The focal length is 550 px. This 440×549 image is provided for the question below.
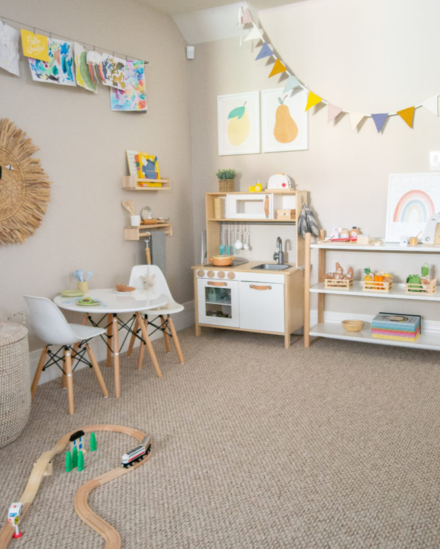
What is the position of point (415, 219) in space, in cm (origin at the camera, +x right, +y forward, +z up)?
(144, 412, 40)

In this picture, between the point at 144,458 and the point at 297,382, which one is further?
the point at 297,382

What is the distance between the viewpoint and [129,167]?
4259 mm

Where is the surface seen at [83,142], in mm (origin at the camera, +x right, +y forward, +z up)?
(-972, 3872, 940)

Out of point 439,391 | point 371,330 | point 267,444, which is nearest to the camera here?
point 267,444

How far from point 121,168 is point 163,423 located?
2.13 m

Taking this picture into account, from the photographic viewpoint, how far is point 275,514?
82.6 inches

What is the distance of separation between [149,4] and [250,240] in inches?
82.1

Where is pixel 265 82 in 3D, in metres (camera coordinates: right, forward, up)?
(0.37, 4.62, 1.60)

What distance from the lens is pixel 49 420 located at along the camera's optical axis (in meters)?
3.00

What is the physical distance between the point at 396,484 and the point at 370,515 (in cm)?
28

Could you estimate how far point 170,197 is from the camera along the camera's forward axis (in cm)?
481

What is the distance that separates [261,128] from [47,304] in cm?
255

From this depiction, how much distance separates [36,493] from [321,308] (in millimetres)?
2924

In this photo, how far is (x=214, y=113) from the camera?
194 inches

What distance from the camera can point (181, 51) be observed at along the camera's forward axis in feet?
16.0

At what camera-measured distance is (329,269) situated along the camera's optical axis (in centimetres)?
459

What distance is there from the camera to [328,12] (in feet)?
14.1

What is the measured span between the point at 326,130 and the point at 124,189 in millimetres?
1668

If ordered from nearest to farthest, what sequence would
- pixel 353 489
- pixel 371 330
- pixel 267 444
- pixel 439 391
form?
1. pixel 353 489
2. pixel 267 444
3. pixel 439 391
4. pixel 371 330

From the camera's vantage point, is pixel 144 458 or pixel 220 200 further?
pixel 220 200

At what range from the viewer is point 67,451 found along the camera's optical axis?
8.19 ft

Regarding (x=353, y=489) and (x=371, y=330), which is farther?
(x=371, y=330)
